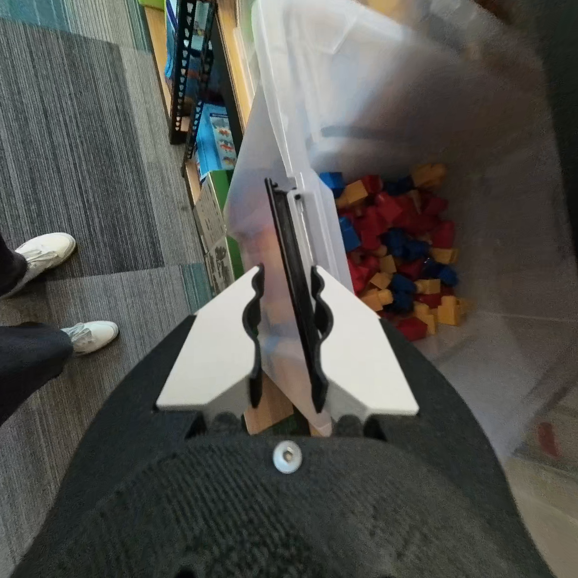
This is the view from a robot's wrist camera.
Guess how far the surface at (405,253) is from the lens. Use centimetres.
About 51 cm

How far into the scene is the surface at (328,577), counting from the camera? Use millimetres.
About 37 mm

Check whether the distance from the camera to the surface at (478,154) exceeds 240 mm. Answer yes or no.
Yes

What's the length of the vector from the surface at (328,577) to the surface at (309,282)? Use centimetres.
About 13 cm

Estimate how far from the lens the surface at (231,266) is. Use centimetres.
About 72 cm

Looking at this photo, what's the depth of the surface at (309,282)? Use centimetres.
About 16 cm

